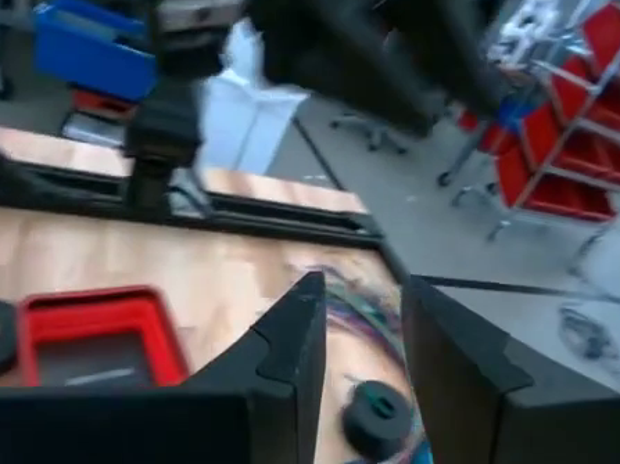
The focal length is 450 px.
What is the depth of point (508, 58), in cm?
319.6
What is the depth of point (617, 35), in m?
2.527
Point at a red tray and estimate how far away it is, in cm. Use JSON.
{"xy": [61, 317], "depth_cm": 37.9}
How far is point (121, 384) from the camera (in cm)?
37.6
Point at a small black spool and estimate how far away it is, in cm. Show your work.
Location: (375, 416)
Endpoints: (347, 406), (405, 437)
Size in pixels = sqrt((405 - 347)^2 + (437 - 406)^2) = 66 px
Physical size: about 6.0 cm
Distance = focal length * physical size / size in pixels = 450 * 6.0 / 66 = 40.9 cm
